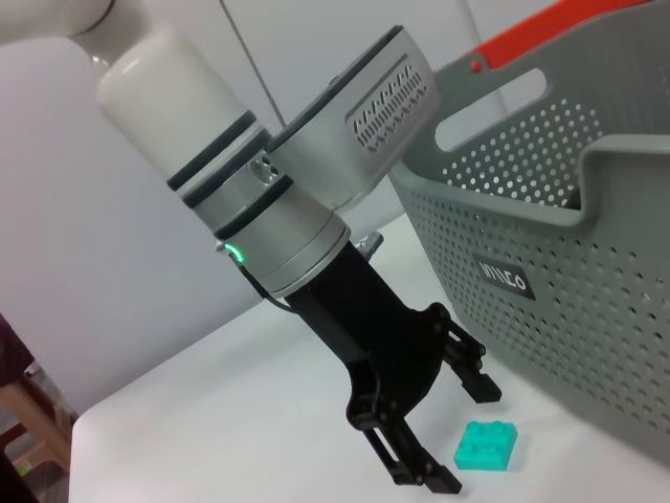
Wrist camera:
what depth is the teal block at (485, 445) at
Answer:
0.382 metres
How wide should I open the fingers to get around the teal block at (485, 445)?
Answer:
0.033 metres
